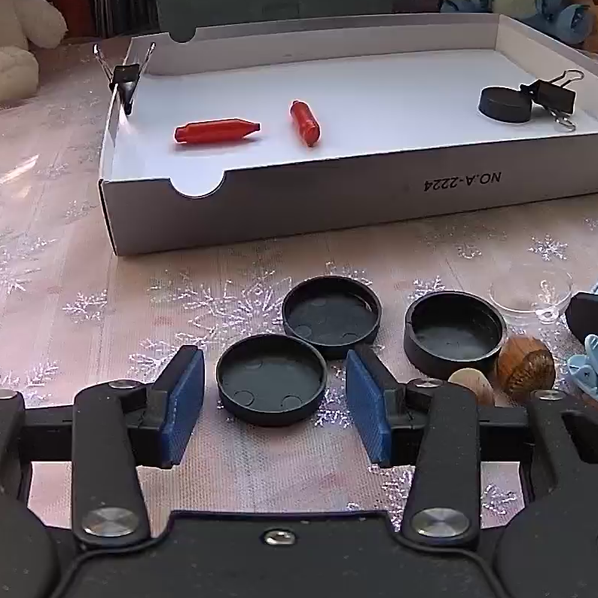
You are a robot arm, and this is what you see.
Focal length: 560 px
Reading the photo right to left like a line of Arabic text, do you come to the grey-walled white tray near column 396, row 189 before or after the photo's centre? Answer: Before
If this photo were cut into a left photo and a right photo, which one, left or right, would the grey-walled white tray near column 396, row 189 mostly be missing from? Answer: Left
